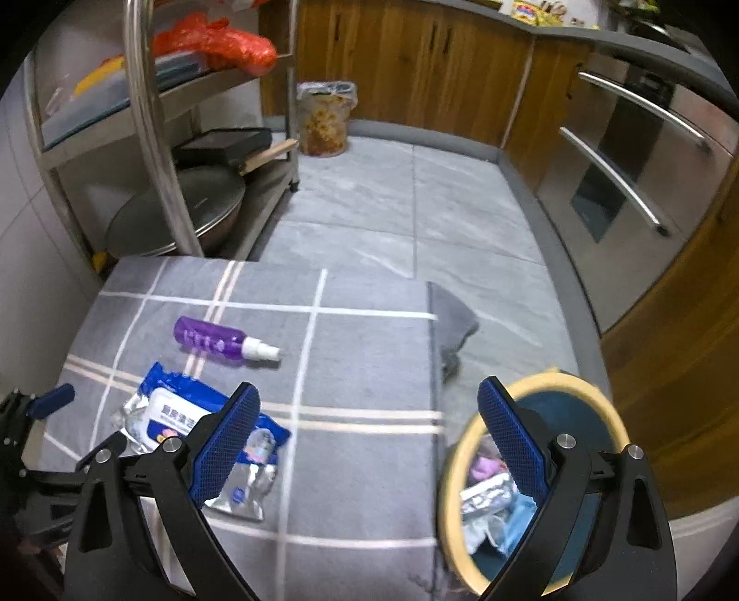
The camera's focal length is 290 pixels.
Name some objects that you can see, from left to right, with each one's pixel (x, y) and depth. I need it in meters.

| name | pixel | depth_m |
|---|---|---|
| blue wet wipes package | [166, 404] | 0.205 |
| trash bin | [324, 108] | 0.867 |
| trash bin | [565, 402] | 0.267 |

